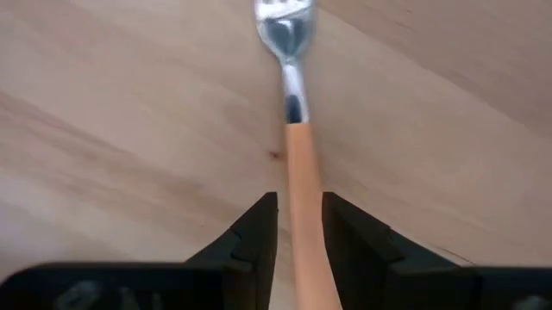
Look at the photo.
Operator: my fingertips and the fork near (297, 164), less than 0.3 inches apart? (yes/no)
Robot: No.
